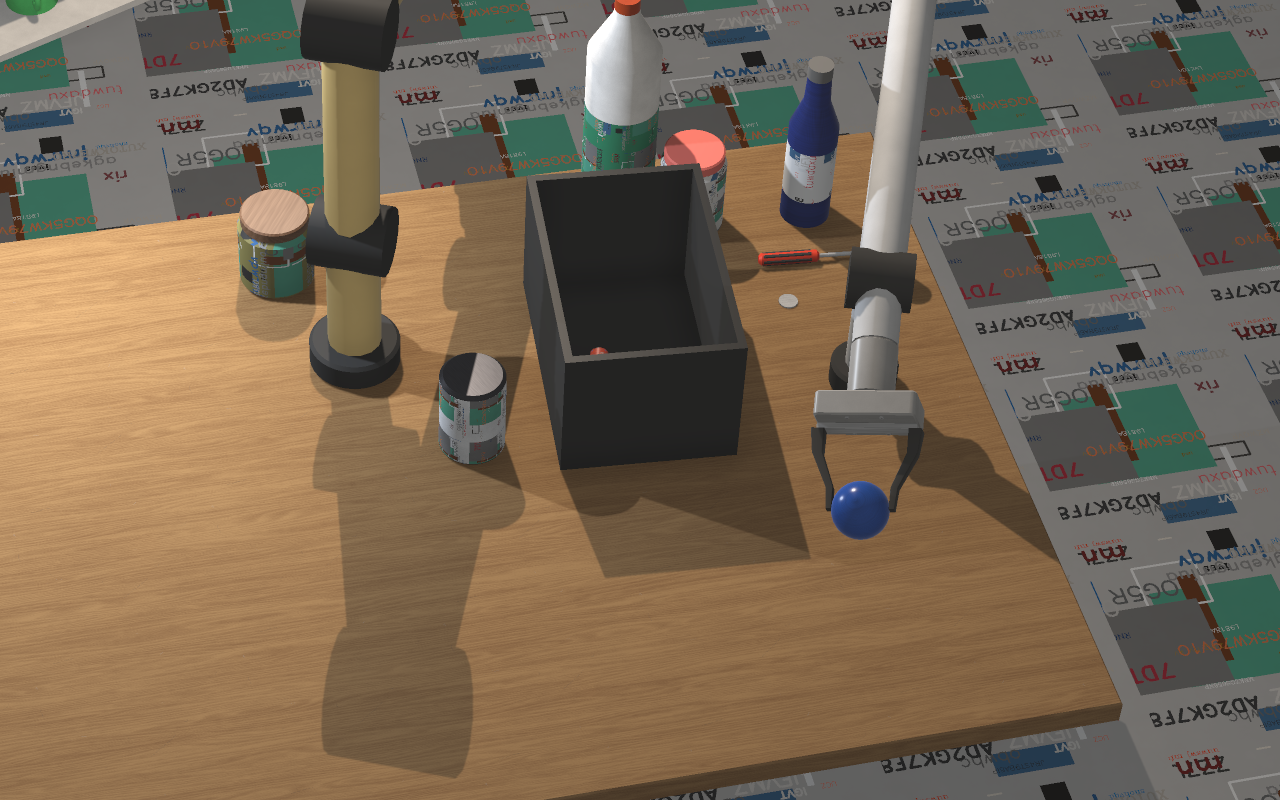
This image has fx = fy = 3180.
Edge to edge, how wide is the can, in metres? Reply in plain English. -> I'd say 0.07 meters.
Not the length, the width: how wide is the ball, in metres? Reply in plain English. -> I'd estimate 0.05 meters.
